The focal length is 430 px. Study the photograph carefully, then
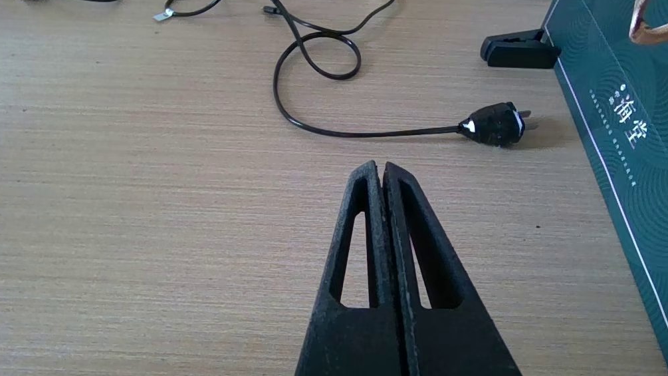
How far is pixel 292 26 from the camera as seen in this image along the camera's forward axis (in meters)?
0.417

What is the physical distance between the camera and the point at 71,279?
270 mm

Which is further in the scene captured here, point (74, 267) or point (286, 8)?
point (286, 8)

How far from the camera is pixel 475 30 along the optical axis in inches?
17.13

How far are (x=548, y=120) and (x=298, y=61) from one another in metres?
0.230

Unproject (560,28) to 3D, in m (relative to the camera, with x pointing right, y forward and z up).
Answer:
(0.213, 0.394, 0.149)

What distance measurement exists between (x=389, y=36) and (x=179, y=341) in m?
0.331

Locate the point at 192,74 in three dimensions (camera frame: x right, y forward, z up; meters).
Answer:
(-0.126, 0.385, 0.102)

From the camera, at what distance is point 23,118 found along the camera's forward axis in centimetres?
34.9

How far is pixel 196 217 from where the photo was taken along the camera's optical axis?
29.9 centimetres

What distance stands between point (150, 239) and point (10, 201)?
108 mm

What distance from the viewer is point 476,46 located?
42.1 centimetres

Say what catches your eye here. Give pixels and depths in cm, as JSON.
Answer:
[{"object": "wooden tabletop", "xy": [116, 216], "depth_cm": 29.7}]

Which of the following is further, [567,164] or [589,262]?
[567,164]

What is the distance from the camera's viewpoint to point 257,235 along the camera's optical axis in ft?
0.955

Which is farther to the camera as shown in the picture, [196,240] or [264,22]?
[264,22]

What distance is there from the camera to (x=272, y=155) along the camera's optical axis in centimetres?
33.3

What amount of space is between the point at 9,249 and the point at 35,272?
0.090 feet
